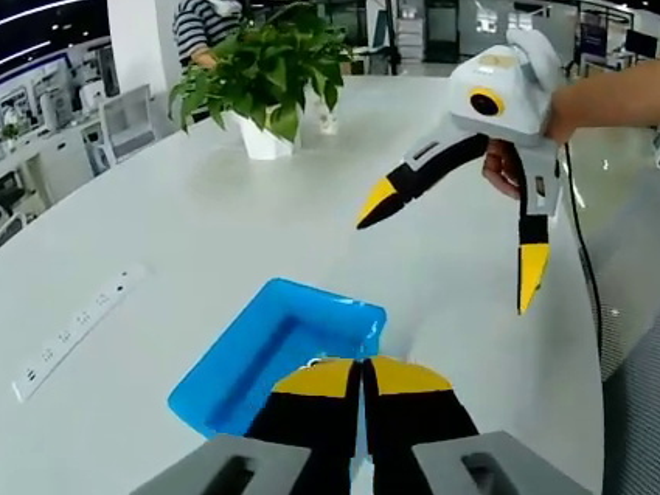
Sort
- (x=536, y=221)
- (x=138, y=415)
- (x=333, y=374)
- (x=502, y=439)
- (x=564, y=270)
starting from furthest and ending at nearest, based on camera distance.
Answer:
1. (x=564, y=270)
2. (x=138, y=415)
3. (x=536, y=221)
4. (x=333, y=374)
5. (x=502, y=439)

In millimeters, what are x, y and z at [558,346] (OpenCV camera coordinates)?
(225, 108, 262)

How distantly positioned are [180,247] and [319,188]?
263 mm

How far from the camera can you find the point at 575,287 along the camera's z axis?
0.32 m

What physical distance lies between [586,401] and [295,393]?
0.29m

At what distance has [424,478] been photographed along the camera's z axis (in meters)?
0.05

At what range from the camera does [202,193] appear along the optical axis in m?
0.63

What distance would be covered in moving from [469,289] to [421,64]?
6.25m

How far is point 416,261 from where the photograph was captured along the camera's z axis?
1.313ft

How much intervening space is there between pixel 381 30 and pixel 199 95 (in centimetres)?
153.6

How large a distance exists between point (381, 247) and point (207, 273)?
0.24 metres

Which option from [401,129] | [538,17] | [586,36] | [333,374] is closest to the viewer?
[333,374]

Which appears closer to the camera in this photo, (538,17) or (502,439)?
(502,439)

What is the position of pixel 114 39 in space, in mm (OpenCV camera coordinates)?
(-2505, -2190, 2513)

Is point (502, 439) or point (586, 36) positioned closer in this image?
point (502, 439)

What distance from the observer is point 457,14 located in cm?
457.8

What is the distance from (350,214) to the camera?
50.3 cm

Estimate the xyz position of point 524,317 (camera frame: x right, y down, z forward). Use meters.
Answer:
(0.204, 0.081, 0.302)

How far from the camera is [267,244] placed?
46.3 cm

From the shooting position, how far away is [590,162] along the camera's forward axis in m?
2.30

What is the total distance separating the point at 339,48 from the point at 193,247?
481 millimetres

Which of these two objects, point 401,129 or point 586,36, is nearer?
point 401,129

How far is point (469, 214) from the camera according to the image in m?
0.47
